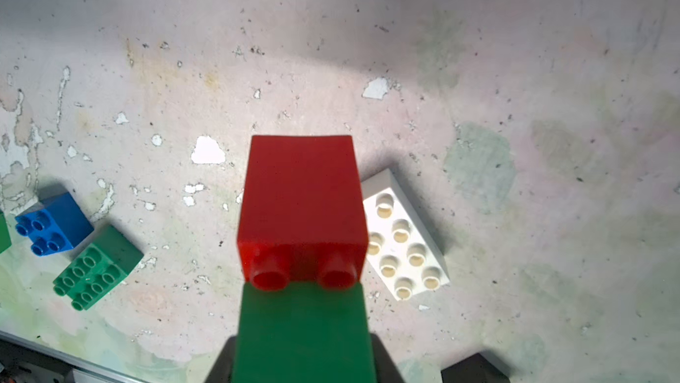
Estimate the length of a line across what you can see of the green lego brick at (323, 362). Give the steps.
Actual size ≈ 3.0 cm
Edges: (234, 362), (373, 362)
Apparent size = 373 - 234 = 139 px
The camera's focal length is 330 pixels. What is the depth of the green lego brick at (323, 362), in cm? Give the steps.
Depth = focal length × actual size / apparent size = 330 × 3.0 / 139 = 7.1 cm
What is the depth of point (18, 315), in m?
0.309
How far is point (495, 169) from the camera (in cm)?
16.6
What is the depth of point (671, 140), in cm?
14.5
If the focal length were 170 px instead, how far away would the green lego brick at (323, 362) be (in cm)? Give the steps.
Depth = focal length × actual size / apparent size = 170 × 3.0 / 139 = 3.7 cm
